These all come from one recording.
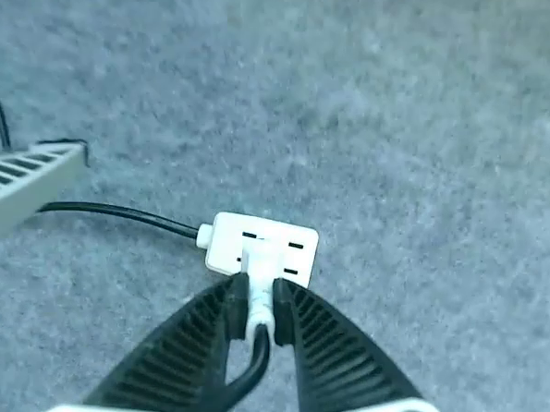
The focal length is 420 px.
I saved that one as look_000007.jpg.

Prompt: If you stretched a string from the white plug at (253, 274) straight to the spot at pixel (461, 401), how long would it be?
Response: Roughly 13.4 centimeters

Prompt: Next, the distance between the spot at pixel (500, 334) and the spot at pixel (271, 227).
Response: Roughly 12.0 centimeters

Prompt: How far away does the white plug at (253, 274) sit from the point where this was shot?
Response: Roughly 13.6 centimeters

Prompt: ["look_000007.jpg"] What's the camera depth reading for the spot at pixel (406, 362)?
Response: Roughly 19.9 centimeters

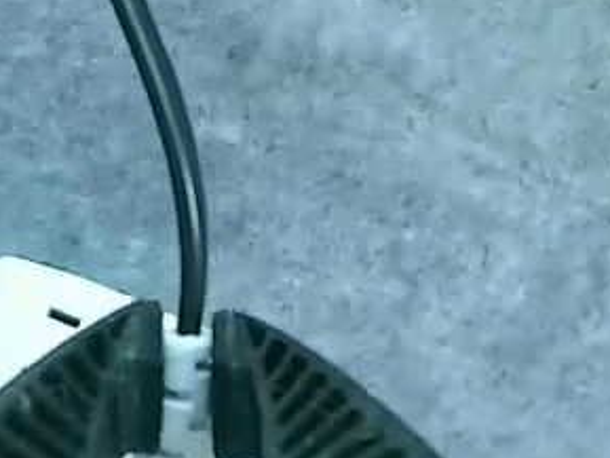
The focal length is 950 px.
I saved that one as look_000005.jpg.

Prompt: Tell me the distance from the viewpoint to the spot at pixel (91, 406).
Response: Roughly 10.8 centimeters

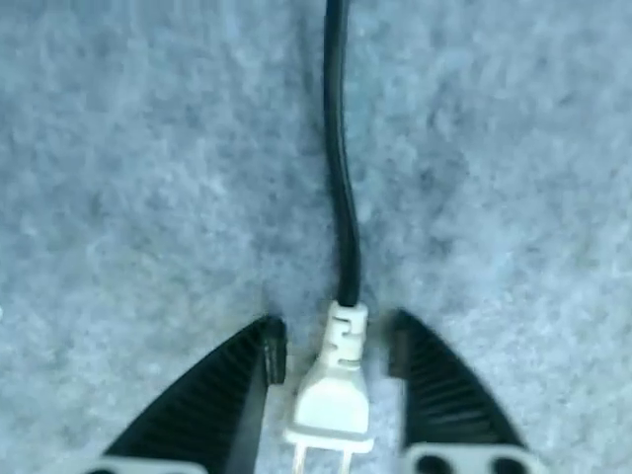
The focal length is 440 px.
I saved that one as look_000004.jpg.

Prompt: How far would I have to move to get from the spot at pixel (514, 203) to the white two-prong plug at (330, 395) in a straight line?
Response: Roughly 6.4 centimeters

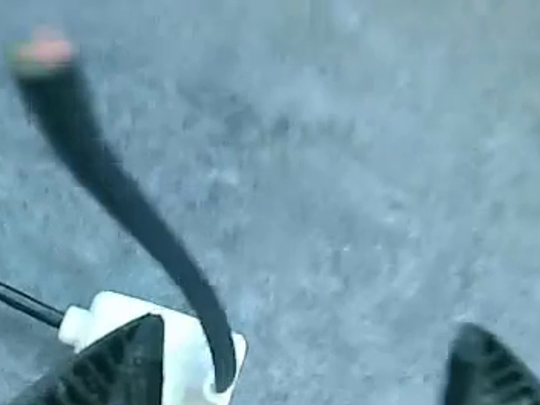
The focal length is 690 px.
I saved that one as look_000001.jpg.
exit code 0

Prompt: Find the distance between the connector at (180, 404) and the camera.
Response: Roughly 21.5 centimeters

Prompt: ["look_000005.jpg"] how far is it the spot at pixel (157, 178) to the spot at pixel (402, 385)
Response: Roughly 6.7 centimeters

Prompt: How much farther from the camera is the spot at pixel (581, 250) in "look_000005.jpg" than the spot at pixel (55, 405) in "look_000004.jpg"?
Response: 7.7 centimeters

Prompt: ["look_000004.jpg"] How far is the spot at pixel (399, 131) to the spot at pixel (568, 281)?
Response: Roughly 6.2 centimeters

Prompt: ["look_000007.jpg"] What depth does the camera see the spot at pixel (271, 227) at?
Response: Roughly 18.7 centimeters

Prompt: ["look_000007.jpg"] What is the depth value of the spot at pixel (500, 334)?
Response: Roughly 19.4 centimeters

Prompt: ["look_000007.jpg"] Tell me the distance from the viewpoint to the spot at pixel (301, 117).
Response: Roughly 20.5 centimeters

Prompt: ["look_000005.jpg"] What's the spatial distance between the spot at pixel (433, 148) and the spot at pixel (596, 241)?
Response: Roughly 3.9 centimeters

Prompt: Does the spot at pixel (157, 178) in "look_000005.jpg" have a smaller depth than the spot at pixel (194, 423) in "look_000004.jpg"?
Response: No

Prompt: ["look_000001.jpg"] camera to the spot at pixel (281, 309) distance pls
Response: Roughly 22.5 centimeters

